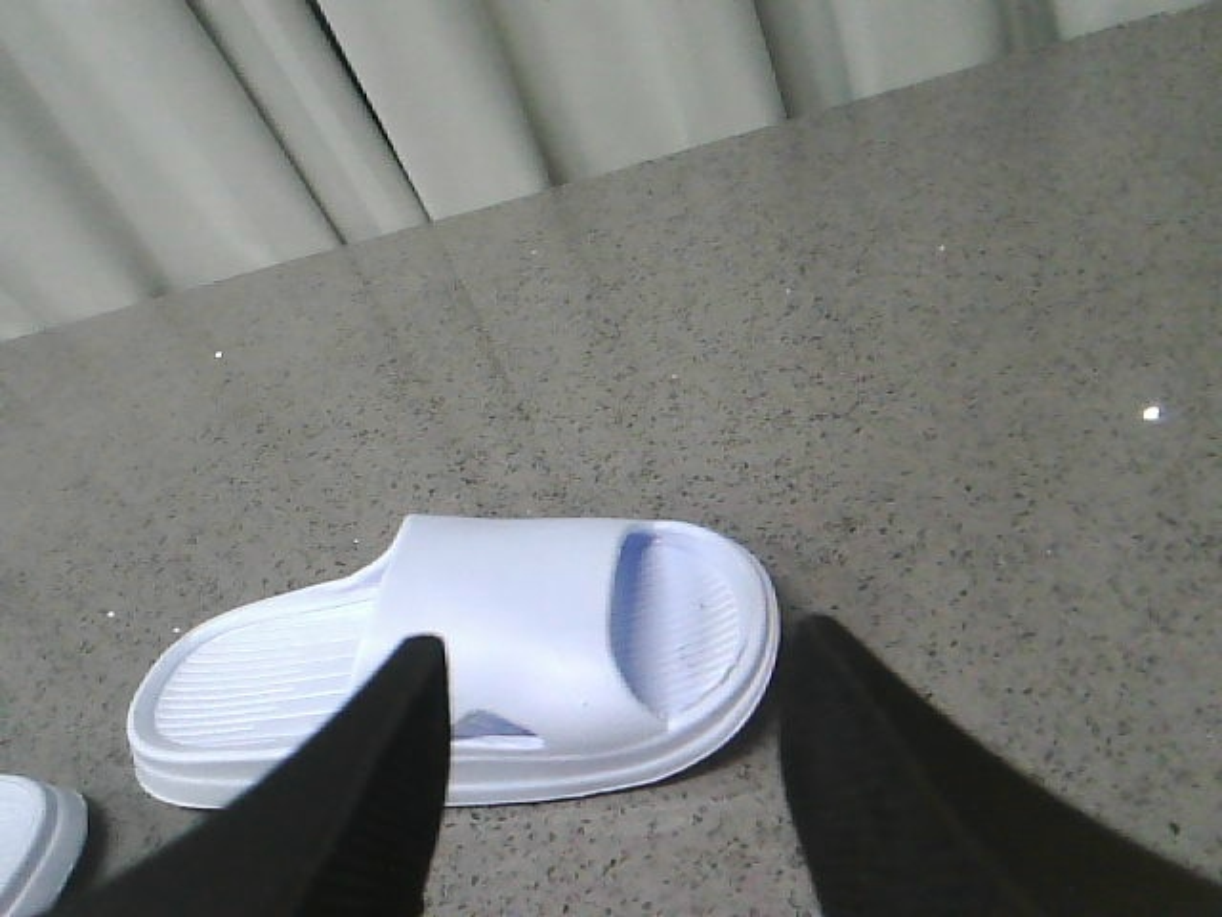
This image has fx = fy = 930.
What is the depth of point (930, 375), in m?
0.38
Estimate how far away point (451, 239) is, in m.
0.65
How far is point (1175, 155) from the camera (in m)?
0.44
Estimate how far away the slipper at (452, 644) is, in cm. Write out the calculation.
Real size ≈ 9.2 cm
Endpoints: (452, 518), (454, 804)
Size in the image = √((454 − 452)² + (804 − 518)²) = 286 px
Distance = focal length × real size / size in the image = 930 × 9.2 / 286 = 29.9 cm
